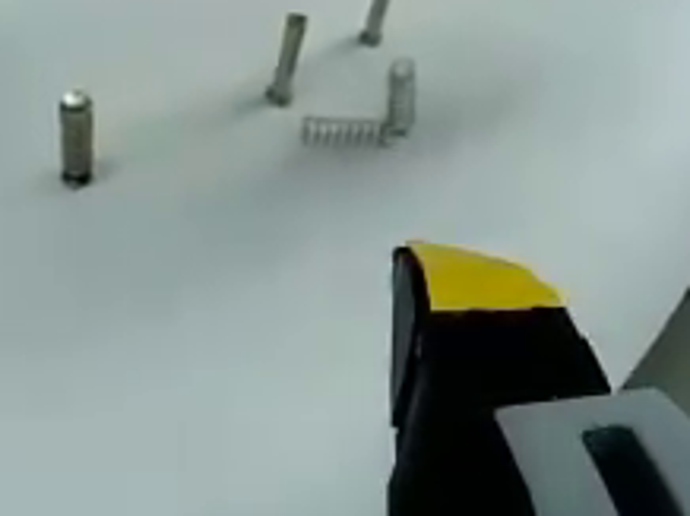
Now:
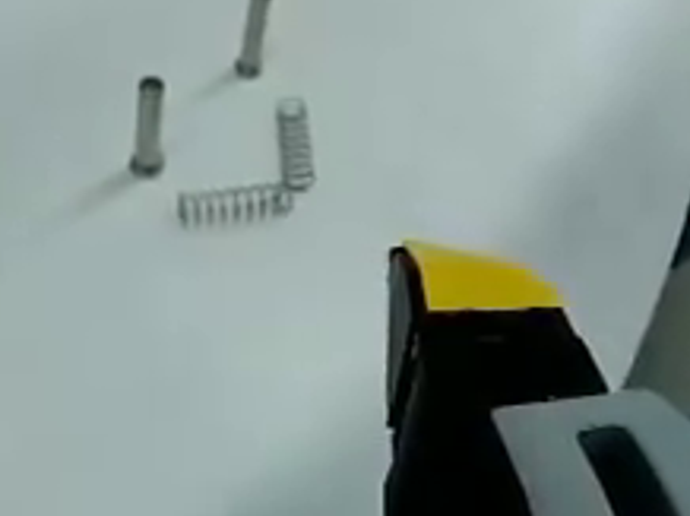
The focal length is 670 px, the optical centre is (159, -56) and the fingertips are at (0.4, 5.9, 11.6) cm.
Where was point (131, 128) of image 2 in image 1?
[273, 54]
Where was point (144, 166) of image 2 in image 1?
[277, 95]
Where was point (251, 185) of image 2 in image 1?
[368, 118]
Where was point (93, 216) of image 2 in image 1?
[227, 130]
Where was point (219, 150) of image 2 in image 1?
[339, 96]
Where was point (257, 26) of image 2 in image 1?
[382, 2]
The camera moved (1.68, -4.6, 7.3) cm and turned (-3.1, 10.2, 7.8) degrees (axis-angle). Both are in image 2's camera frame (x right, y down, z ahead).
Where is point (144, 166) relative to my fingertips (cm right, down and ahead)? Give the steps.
In image 1: (277, 95)
Lens distortion: small
With the camera's turn undone = (277, 95) rotated by (3.1, -10.2, -7.8) degrees = (173, 46)
Disparity in y = 46 - 166 = -120 px
Pixels from centre = 46 - (-56) = 102 px
Depth = (focal length · move down - pixels from centre · move ahead) / disparity = (670 · (-4.6) - 102 · 7.3) / (-120) = (-3082 - 744.6) / (-120) = -3826.6 / (-120) = 31.9 cm
Right of the camera ≈ -0.8 cm
Down from the camera ≈ 10.9 cm
From the fingertips = (right, down, depth) - fingertips = (-0.8, 10.9, 31.9) - (0.4, 5.9, 11.6) = (-1.2, 5.0, 20.3) cm
Would closing now pinch that exact spot? no
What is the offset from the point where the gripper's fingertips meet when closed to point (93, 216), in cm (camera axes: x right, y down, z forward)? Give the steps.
In image 1: (227, 130)
Lens distortion: too large to triangulate
Depth ≈ 29.0 cm
Right of the camera ≈ -3.0 cm
Down from the camera ≈ 12.6 cm
From the fingertips = (right, down, depth) - fingertips = (-3.0, 12.6, 29.0) - (0.4, 5.9, 11.6) = (-3.4, 6.7, 17.4) cm
Would closing now pinch that exact spot? no
